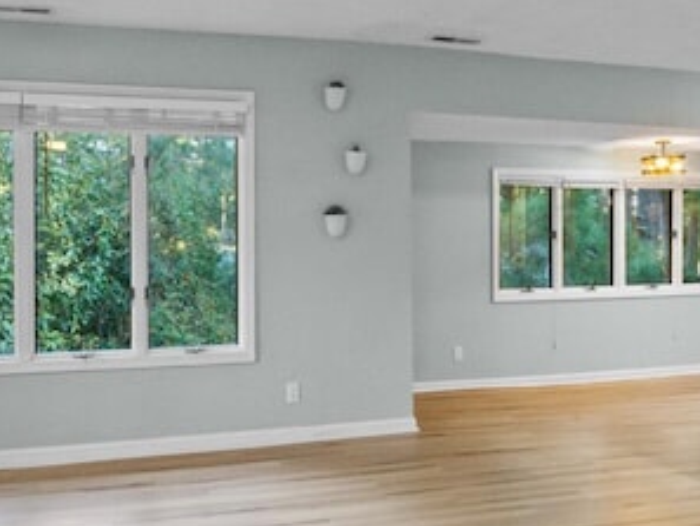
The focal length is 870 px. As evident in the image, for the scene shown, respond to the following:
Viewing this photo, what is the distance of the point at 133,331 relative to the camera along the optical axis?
5530 millimetres

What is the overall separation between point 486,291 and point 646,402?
5.88 ft

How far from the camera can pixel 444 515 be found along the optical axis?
4.04m

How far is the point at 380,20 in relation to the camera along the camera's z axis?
5.30m

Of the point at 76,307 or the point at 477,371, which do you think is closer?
the point at 76,307

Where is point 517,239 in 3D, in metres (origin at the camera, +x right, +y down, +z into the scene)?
(1.60, -0.22, 8.26)

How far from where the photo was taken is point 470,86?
613 cm

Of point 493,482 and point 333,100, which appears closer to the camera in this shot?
point 493,482

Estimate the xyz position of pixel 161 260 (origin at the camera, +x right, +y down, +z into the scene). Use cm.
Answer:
(-119, -1, 563)

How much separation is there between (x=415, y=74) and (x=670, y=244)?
4137 mm

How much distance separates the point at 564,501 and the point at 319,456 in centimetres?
165

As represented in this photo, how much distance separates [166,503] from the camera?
4.35m

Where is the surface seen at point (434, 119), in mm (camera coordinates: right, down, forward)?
(614, -1019, 6292)

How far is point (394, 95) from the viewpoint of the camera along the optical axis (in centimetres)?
598

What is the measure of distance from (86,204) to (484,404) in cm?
353

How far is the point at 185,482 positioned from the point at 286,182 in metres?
2.04

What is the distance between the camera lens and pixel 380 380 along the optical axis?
234 inches

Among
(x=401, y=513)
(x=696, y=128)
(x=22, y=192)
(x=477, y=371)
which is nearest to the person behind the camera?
(x=401, y=513)

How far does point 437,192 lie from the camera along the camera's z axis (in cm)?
795

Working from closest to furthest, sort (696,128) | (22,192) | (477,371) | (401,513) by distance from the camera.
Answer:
1. (401,513)
2. (22,192)
3. (696,128)
4. (477,371)

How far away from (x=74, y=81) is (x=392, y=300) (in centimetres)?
241

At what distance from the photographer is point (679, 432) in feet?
19.0

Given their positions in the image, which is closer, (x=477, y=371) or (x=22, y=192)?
(x=22, y=192)
